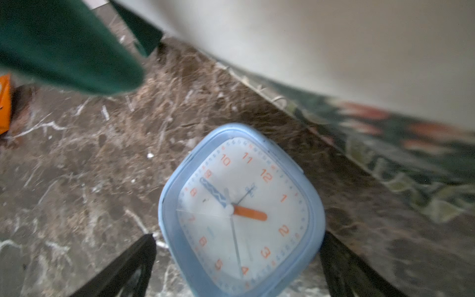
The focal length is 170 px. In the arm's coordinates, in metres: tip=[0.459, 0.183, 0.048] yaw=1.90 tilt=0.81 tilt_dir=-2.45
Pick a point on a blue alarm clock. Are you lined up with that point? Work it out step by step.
Blue alarm clock: pixel (241, 214)
Going straight down, the gripper lands at: (238, 241)
Error right in the picture ~ 0.001 m
Error up in the picture ~ 0.013 m
Picture right, in the arm's axes = (cos(yaw), sin(yaw)) = (cos(1.90), sin(1.90)) = (-0.323, 0.946)
Picture up, in the arm's axes = (-sin(yaw), cos(yaw)) = (-0.946, -0.323)
Move = error right * picture right + error up * picture up = 0.001 * (-0.323, 0.946) + 0.013 * (-0.946, -0.323) = (-0.013, -0.003) m
Target = tip + move = (0.459, 0.183) + (-0.013, -0.003) = (0.446, 0.180) m
Distance to move = sqrt((-0.013)**2 + (-0.003)**2) = 0.013 m
Lined up (within 0.02 m)? 0.013 < 0.02, so yes
